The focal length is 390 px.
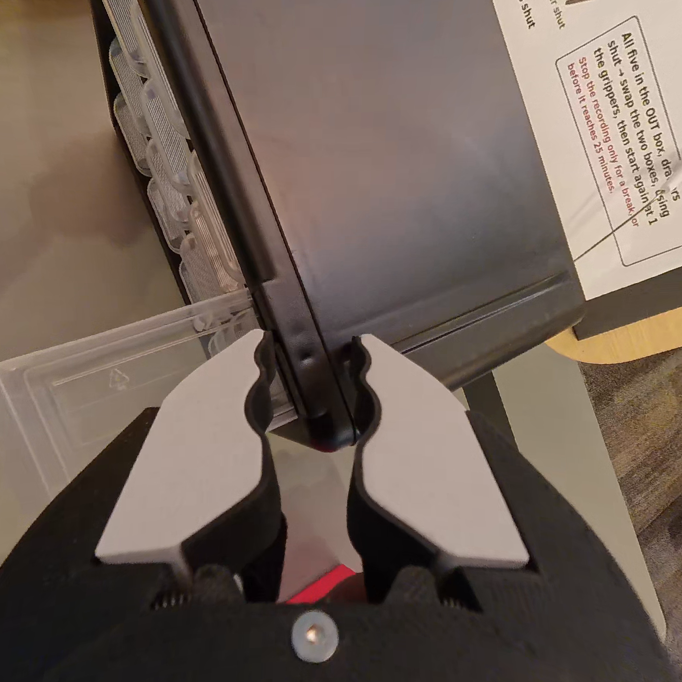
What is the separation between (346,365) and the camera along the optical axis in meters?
0.145

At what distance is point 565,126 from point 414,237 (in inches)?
6.05

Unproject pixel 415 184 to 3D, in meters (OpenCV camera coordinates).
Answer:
(0.030, -0.063, 0.170)

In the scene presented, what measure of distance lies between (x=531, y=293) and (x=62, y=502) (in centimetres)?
19.6

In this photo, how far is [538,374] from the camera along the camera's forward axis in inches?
19.50

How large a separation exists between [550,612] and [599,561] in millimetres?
14

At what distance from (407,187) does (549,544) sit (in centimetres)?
14.1

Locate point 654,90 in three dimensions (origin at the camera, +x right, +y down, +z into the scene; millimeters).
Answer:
(169, -134, 239)

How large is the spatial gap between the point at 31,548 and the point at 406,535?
0.201ft

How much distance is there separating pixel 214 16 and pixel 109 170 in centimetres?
23.0

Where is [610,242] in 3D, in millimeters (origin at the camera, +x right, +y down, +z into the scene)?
(161, -56, 253)

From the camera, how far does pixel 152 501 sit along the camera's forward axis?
0.066 metres

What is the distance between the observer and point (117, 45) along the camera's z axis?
234 mm

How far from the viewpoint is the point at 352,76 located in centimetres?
16.3

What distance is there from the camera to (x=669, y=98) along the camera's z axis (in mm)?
237

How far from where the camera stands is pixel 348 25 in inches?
6.49

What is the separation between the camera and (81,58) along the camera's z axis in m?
0.318

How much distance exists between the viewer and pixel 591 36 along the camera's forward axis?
0.791ft
